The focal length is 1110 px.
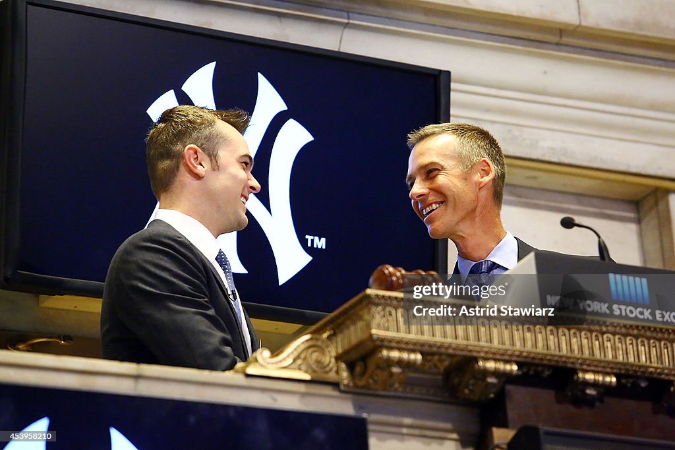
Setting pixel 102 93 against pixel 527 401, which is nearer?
pixel 527 401

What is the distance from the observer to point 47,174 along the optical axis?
4297mm

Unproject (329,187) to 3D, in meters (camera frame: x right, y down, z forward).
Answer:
(-0.04, -0.17, 4.91)

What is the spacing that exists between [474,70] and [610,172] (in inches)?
35.1

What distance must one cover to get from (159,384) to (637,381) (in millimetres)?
831

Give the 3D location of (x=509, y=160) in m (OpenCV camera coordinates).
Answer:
(0.87, -0.33, 5.62)

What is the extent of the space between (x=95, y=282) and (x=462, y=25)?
8.27ft

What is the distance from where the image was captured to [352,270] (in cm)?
479

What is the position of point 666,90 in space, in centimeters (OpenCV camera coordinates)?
(176, -72, 597)

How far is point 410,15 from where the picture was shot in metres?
5.65

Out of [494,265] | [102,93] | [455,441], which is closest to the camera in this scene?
[455,441]

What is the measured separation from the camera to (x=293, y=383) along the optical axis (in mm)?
1886

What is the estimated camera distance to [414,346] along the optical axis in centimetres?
186

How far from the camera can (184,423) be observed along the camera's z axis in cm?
179

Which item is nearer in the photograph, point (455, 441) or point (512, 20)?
point (455, 441)

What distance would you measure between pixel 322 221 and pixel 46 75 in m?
1.30

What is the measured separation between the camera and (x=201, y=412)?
180 cm

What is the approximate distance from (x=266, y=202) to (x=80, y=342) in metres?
0.98

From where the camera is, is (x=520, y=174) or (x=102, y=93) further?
(x=520, y=174)

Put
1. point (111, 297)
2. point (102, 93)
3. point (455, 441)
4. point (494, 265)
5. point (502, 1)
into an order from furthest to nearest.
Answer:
point (502, 1) > point (102, 93) > point (494, 265) > point (111, 297) > point (455, 441)

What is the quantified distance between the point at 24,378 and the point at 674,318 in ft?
3.84

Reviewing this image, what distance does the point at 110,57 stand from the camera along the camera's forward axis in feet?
15.1

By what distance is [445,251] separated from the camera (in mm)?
4941
